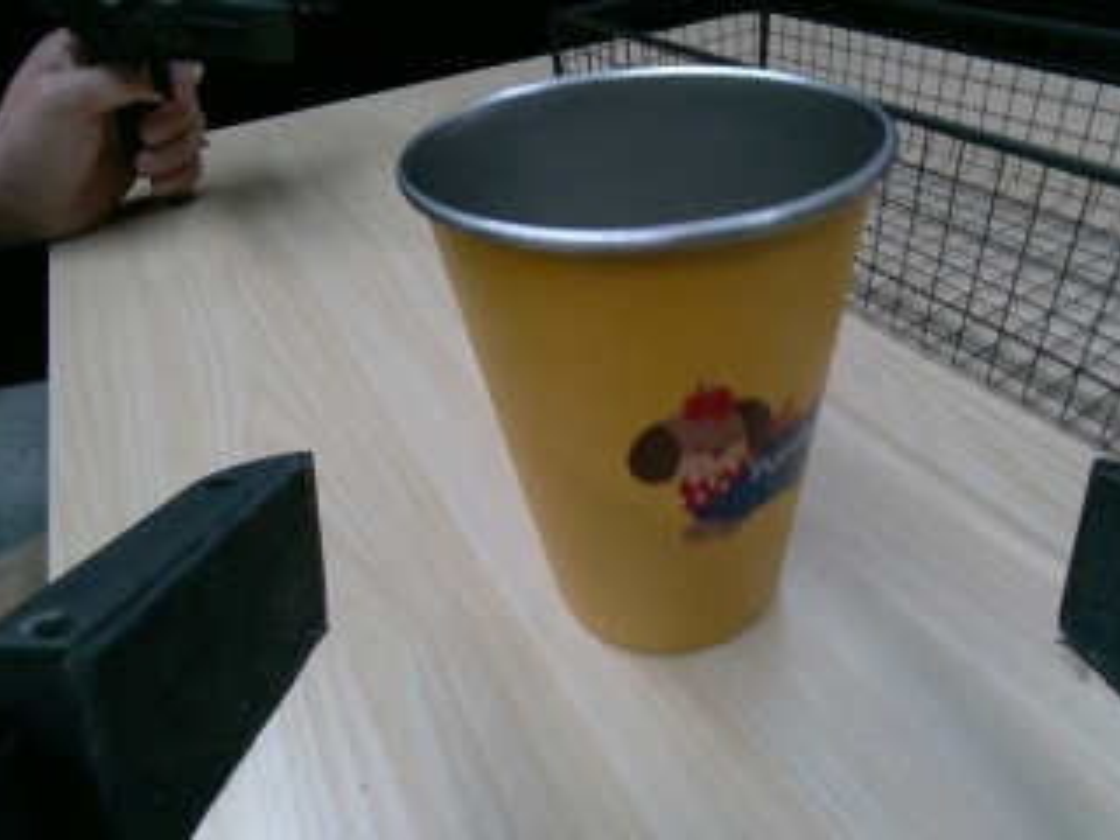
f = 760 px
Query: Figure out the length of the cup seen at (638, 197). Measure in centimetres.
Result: 10.9 centimeters.
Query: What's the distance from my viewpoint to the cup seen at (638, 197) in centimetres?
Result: 18.0 centimeters.
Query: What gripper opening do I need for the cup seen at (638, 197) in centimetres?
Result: 6.8 centimeters.
